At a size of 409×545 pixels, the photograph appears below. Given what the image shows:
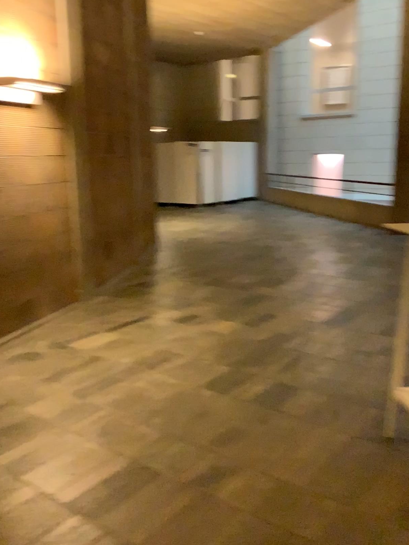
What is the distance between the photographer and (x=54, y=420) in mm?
3237

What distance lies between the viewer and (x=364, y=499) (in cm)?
248

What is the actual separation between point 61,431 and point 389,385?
78.6 inches

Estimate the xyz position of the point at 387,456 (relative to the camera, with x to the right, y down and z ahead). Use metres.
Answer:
(0.94, 0.95, 2.83)

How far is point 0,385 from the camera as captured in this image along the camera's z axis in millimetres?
3744

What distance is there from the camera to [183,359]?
13.6 ft

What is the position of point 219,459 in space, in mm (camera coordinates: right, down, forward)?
(75, 960, 2815)

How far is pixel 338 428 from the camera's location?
122 inches

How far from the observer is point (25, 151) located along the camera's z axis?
183 inches

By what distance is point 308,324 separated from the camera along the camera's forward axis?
4907mm

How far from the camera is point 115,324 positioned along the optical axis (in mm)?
4958

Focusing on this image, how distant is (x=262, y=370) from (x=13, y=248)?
2.32 meters

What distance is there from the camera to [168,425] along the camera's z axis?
124 inches

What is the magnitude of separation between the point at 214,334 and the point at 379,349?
53.2 inches

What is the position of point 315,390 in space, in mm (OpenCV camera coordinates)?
(732, 776, 3604)
